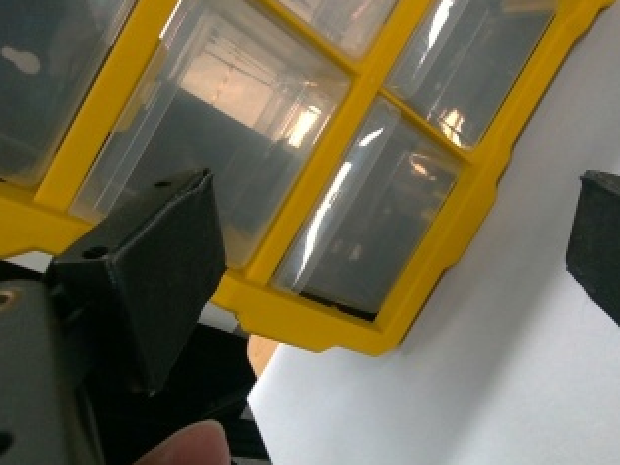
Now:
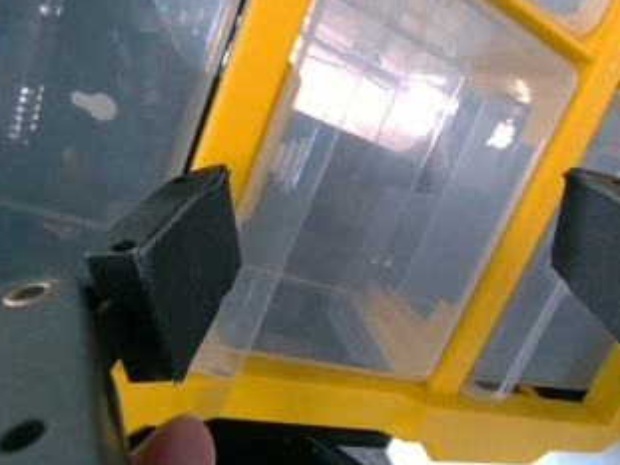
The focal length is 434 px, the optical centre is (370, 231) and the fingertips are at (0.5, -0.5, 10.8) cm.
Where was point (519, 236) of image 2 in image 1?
[307, 183]
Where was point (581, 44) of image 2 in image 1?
[351, 64]
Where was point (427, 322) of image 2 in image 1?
[251, 237]
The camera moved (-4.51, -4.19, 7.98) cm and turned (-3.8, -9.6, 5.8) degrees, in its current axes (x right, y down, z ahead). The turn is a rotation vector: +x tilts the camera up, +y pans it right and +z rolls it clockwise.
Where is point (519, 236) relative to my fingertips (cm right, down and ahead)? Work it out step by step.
Same point in image 1: (307, 183)
Lens distortion: small
Without the rotation = (307, 183) rotated by (3.8, 9.6, -5.8) degrees = (374, 157)
Disparity in x = 374 - 519 = -145 px
Pixels from centre = 374 - 370 = 4 px
Depth = (focal length · move right - pixels from centre · move ahead) / disparity = (434 · (-4.51) - 4 · 7.98) / (-145) = (-1957.34 - 31.92) / (-145) = -1989.26 / (-145) = 13.7 cm
Right of the camera = (x - centre x) · depth / focal length = (519 - 370) · 13.7 / 434 = 4.7 cm
Down from the camera = (y - centre y) · depth / focal length = (236 - 231) · 13.7 / 434 = 0.2 cm
From the fingertips = (right, down, depth) - fingertips = (4.7, 0.2, 13.7) - (0.5, -0.5, 10.8) = (4.2, 0.7, 2.9) cm
If I closed now, would that point be between the fingertips? no
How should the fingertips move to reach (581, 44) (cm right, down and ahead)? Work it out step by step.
Same point in image 1: (351, 64)
Lens distortion: small
Without the rotation = (351, 64) rotated by (3.8, 9.6, -5.8) degrees = (405, 29)
Disparity in x = 405 - 581 = -176 px
Pixels from centre = 405 - 370 = 35 px
Depth = (focal length · move right - pixels from centre · move ahead) / disparity = (434 · (-4.51) - 35 · 7.98) / (-176) = (-1957.34 - 279.3) / (-176) = -2236.64 / (-176) = 12.7 cm
Right of the camera = (x - centre x) · depth / focal length = (581 - 370) · 12.7 / 434 = 6.2 cm
Down from the camera = (y - centre y) · depth / focal length = (44 - 231) · 12.7 / 434 = -5.5 cm
From the fingertips = (right, down, depth) - fingertips = (6.2, -5.5, 12.7) - (0.5, -0.5, 10.8) = (5.7, -5.0, 1.9) cm
If I closed now, would that point be between the fingertips? no
